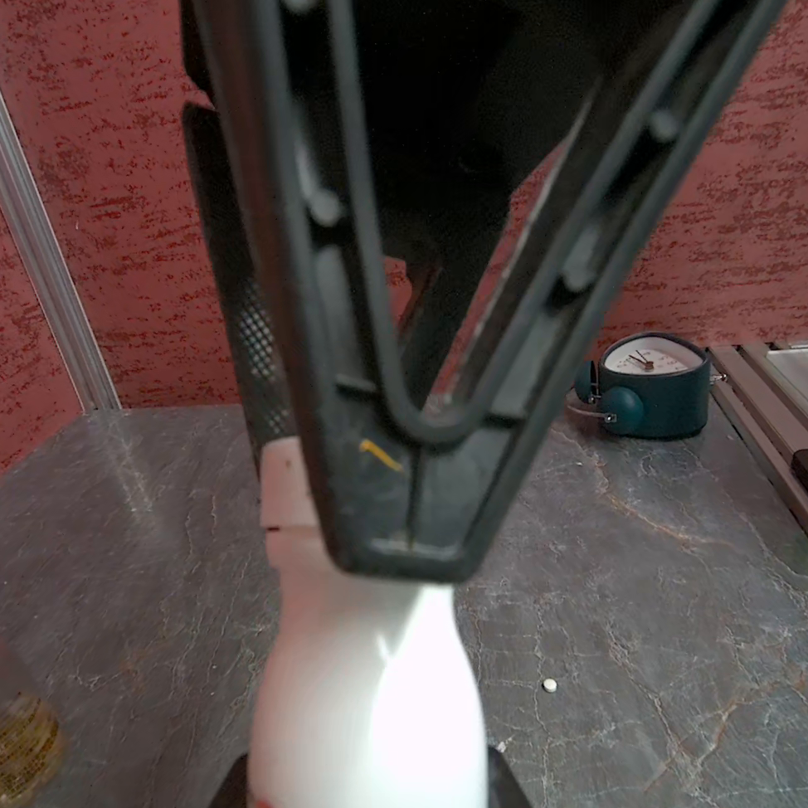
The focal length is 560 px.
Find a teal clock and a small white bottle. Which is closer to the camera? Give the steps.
Teal clock: pixel (645, 386), depth ~ 44.0 cm
Small white bottle: pixel (368, 745), depth ~ 6.7 cm
Comparison: 6.7 < 44.0
Answer: small white bottle
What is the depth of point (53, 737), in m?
0.292
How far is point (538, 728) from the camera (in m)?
0.274
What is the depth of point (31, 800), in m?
0.282
